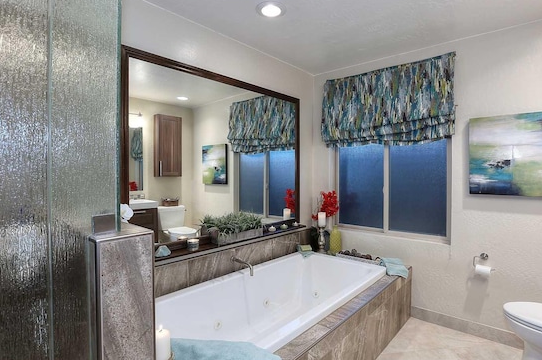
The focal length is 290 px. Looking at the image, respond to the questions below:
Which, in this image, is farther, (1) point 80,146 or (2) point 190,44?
(2) point 190,44

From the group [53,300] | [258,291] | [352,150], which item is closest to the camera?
[53,300]

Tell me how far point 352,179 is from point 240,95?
1558 mm

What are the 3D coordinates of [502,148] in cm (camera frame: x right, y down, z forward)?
(186, -25, 225)

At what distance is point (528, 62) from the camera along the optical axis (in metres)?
2.15

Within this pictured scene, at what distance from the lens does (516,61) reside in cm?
220

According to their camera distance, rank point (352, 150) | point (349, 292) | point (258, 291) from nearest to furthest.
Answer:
point (349, 292) → point (258, 291) → point (352, 150)

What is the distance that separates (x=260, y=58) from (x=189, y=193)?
1.46 metres

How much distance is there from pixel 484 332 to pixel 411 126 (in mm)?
1876

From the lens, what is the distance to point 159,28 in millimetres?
2094

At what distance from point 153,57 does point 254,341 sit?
190 cm

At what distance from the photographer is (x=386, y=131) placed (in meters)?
2.85

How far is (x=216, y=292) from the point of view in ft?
7.41

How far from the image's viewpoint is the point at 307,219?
3452 mm

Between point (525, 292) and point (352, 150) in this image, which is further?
point (352, 150)

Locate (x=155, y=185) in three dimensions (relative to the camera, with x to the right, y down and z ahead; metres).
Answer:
(-0.84, 0.04, 2.21)

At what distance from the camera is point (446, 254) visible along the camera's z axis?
8.52 ft

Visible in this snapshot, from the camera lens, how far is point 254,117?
2.88 meters

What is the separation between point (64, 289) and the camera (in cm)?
74

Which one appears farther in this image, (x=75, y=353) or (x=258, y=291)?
(x=258, y=291)

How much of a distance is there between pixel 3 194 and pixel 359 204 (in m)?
3.05

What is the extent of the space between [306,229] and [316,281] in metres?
0.59

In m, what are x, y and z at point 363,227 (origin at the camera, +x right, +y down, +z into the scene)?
(1.04, 0.53, 3.24)
